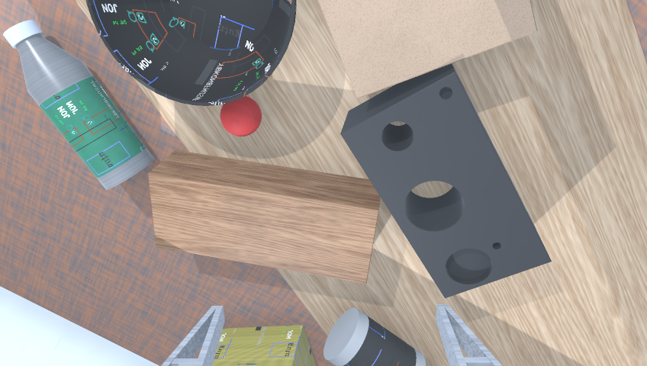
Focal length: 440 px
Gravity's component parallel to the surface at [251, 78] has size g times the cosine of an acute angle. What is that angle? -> about 19 degrees
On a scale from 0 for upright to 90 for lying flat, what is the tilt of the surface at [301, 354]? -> about 0 degrees
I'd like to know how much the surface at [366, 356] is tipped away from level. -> about 33 degrees
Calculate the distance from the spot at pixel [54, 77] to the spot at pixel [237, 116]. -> about 0.17 m
